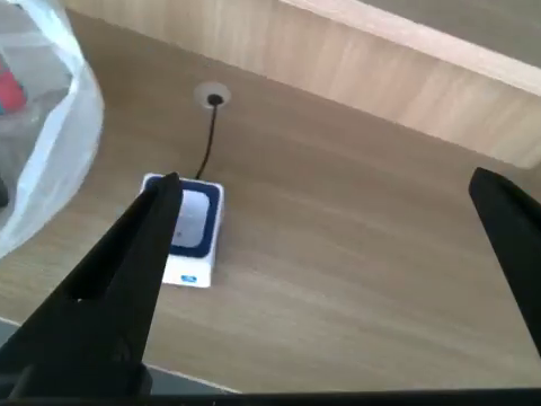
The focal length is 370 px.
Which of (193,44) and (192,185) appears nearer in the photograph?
(192,185)

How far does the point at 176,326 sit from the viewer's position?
1.388 ft

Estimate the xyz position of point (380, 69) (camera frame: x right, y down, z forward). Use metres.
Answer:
(0.161, -0.197, 0.527)

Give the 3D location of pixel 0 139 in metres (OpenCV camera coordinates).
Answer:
(-0.330, -0.078, 0.467)

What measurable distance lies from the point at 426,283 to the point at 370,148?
0.224 m

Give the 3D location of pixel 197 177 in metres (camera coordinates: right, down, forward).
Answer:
(-0.099, -0.035, 0.504)

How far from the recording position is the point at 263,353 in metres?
0.426

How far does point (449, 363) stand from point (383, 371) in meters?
0.093

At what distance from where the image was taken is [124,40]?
599 millimetres

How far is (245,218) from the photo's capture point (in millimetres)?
496

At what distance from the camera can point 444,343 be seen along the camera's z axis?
1.526ft

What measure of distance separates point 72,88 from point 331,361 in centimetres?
43.4

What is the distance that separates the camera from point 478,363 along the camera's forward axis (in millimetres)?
461

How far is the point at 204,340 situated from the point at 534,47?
45.6cm

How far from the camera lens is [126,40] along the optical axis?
0.600 metres

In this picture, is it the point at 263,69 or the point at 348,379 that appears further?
the point at 263,69

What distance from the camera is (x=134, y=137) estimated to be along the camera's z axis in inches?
20.56

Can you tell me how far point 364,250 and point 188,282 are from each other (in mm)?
238

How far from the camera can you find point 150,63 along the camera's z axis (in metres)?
0.584

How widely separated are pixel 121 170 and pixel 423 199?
1.435 feet
